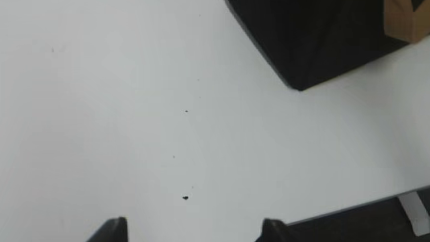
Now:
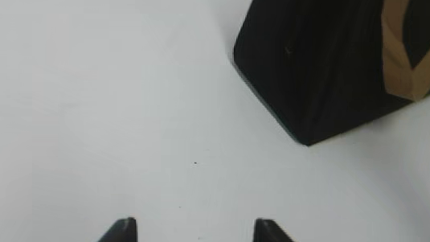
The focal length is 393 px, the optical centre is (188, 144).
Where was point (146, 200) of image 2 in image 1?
[138, 150]
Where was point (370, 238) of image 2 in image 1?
[358, 183]
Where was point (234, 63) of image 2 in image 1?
[227, 0]
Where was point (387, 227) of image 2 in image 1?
[375, 172]
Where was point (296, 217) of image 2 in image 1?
[287, 164]
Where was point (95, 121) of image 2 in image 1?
[82, 69]
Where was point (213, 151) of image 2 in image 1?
[205, 99]
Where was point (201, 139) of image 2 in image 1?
[192, 86]
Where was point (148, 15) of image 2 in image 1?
out of view
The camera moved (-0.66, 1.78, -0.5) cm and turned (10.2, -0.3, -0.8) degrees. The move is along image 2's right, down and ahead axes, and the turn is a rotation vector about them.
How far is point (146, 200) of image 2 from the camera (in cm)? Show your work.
In image 1: (138, 150)
Lens distortion: small
Without the rotation = (138, 150) rotated by (-10.2, 0.3, 0.8) degrees = (139, 220)
Parallax in y = 220 - 200 = 20 px
Pixels from centre = 220 - 144 = 76 px
Depth = (focal length * move down - pixels from centre * move ahead) / parallax = (393 * 1.78 - 76 * (-0.5)) / 20 = (699.54 - (-38)) / 20 = 737.54 / 20 = 36.9 cm
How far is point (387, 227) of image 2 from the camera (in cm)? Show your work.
In image 1: (375, 172)
Lens distortion: small
Without the rotation = (375, 172) rotated by (-10.2, 0.3, 0.8) degrees = (382, 247)
Parallax in y = 247 - 227 = 20 px
Pixels from centre = 247 - 144 = 103 px
Depth = (focal length * move down - pixels from centre * move ahead) / parallax = (393 * 1.78 - 103 * (-0.5)) / 20 = (699.54 - (-51.5)) / 20 = 751.04 / 20 = 37.6 cm
